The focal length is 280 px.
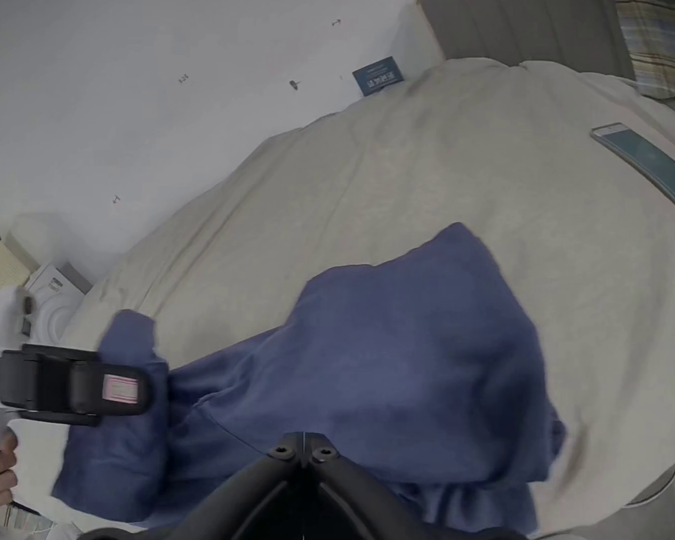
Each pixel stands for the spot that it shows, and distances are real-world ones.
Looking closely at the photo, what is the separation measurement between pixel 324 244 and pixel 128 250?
1.293 m

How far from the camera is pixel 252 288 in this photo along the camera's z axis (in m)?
0.336

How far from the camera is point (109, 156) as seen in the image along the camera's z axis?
968 millimetres

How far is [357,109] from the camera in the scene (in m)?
0.808

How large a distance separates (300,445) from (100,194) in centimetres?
157.9

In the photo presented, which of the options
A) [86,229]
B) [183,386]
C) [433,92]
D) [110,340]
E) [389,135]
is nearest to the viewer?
[110,340]

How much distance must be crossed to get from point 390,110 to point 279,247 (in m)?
0.443

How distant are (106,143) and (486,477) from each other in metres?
1.545

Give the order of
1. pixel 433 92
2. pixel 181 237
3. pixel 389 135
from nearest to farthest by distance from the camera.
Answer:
pixel 389 135
pixel 433 92
pixel 181 237

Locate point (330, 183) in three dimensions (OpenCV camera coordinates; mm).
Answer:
(-9, -135, 435)

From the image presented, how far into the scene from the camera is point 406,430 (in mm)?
114

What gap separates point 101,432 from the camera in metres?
0.130

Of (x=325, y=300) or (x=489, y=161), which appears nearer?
(x=325, y=300)

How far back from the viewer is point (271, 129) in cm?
106.0

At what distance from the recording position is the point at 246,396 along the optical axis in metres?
0.169

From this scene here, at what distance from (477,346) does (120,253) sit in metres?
1.707

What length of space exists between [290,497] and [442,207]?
27.4cm

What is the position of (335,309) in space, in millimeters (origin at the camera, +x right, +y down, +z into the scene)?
(-1, 27, 193)

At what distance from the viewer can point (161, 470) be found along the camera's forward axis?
142 mm

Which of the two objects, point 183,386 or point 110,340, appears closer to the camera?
point 110,340

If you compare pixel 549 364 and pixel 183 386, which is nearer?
pixel 549 364

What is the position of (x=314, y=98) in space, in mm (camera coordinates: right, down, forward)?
(-69, -684, 1011)

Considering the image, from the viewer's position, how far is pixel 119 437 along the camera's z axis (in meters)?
0.133
